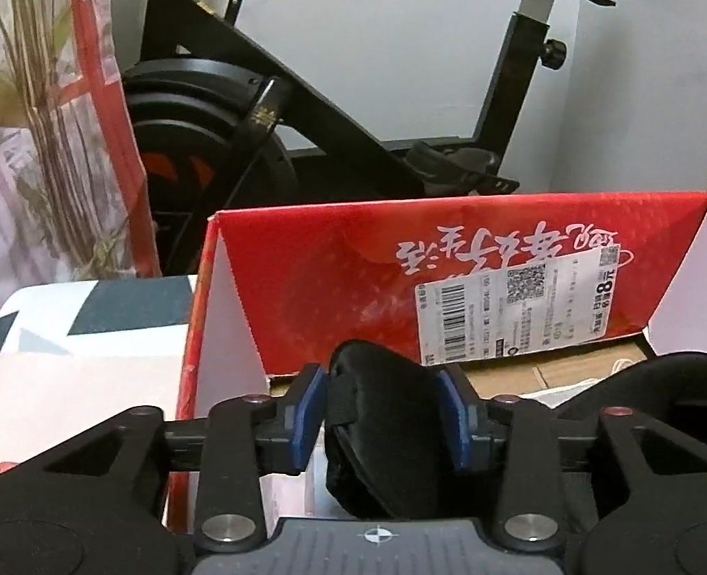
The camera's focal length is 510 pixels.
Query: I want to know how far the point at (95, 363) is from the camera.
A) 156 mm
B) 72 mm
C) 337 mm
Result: C)
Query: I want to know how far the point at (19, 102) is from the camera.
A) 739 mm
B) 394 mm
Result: B)
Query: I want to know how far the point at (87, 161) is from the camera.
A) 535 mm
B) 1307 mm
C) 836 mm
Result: A)
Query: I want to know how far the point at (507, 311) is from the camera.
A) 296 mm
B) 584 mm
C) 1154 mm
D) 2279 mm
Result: A)
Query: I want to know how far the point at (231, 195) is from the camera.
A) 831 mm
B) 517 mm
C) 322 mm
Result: A)
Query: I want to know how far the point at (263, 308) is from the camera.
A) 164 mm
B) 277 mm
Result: B)
